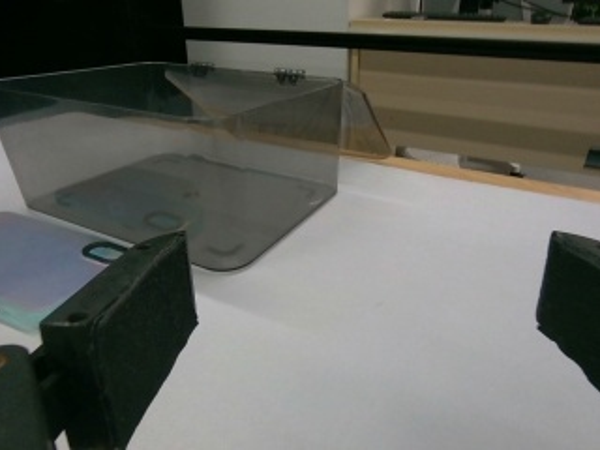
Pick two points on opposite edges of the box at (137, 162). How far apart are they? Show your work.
True size ≈ 25.6 cm
Endpoints: (5, 154), (336, 176)
Size in the image = √((336 - 5)² + (176 - 154)²) = 332 px
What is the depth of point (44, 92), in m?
0.332
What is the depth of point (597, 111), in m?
1.187
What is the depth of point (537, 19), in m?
1.248
